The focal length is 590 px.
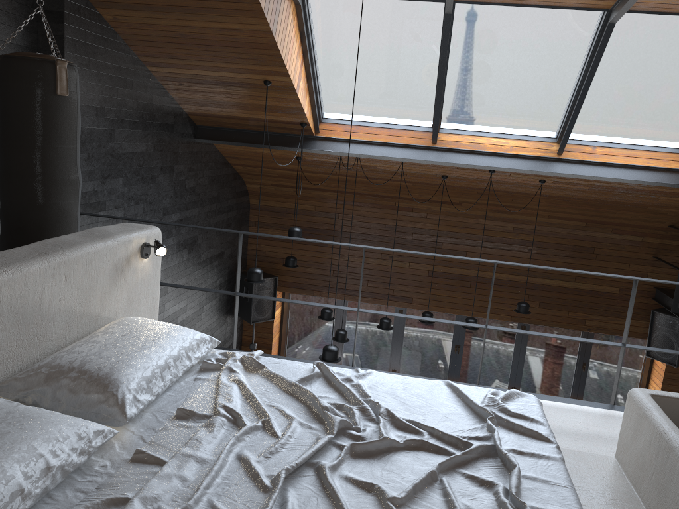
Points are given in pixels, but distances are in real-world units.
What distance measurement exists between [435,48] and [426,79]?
398 mm

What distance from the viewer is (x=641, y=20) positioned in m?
4.91

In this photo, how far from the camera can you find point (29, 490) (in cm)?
150

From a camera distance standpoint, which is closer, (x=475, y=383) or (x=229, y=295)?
(x=229, y=295)

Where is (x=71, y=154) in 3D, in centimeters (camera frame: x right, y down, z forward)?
(-156, -58, 342)

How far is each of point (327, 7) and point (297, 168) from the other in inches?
105

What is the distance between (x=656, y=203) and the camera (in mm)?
7069

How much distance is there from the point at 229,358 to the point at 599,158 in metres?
4.98

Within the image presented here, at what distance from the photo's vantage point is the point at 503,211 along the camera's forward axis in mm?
8206

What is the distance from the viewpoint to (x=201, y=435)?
76.0 inches

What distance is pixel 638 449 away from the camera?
2678 mm

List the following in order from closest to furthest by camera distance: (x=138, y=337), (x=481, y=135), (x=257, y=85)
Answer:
(x=138, y=337)
(x=257, y=85)
(x=481, y=135)

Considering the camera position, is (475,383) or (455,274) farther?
(475,383)

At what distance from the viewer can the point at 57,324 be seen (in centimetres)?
233

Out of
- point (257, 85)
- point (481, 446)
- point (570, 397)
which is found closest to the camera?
point (481, 446)

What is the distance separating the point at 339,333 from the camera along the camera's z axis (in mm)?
6943

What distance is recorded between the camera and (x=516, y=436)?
2.17 metres

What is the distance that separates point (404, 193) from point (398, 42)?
113 inches

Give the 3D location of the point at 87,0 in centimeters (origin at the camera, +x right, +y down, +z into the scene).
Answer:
(-191, -192, 445)

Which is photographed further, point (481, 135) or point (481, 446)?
point (481, 135)

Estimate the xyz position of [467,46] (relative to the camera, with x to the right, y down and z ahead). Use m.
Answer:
(1.19, -1.92, 5.45)

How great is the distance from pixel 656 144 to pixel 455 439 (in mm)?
5225

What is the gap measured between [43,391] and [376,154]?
4.92m
